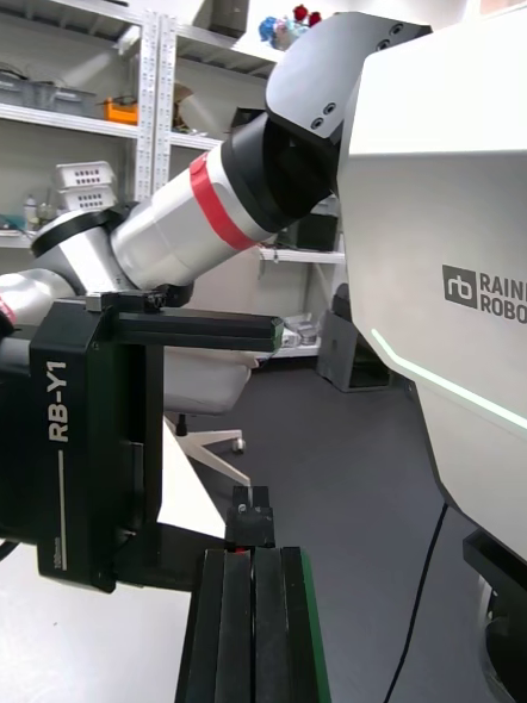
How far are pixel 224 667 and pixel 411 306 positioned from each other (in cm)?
18.6

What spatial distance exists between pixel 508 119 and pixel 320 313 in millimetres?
3995

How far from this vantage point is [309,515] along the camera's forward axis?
2098 mm

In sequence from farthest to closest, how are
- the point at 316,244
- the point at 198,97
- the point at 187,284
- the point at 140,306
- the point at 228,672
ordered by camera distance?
1. the point at 316,244
2. the point at 198,97
3. the point at 187,284
4. the point at 140,306
5. the point at 228,672

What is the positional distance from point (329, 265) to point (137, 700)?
3.782m

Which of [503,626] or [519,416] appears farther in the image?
[503,626]

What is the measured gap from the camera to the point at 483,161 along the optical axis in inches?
6.33

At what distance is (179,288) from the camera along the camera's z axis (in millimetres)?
450

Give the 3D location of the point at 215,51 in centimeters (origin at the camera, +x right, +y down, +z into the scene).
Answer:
(-29.3, -183.1, 283.4)

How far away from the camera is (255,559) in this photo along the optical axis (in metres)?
0.098

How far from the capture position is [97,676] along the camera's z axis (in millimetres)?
426

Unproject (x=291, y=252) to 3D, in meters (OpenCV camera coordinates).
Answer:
(0.203, -0.719, 3.380)

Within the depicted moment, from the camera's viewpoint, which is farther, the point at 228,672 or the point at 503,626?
the point at 503,626

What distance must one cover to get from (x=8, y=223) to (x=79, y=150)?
24.64 inches

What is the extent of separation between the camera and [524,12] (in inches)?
6.55

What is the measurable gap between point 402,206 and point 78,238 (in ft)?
1.042

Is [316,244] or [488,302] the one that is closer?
[488,302]

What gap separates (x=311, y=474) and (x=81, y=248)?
7.058 feet

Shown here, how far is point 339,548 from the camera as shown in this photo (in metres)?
1.909

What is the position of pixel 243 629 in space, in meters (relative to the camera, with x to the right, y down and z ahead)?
(-0.003, 0.048, 0.080)

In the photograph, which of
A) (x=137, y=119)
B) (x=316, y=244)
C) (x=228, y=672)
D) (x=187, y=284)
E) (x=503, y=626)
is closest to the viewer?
(x=228, y=672)

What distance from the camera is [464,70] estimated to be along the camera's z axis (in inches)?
7.14

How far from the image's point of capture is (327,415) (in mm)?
3091
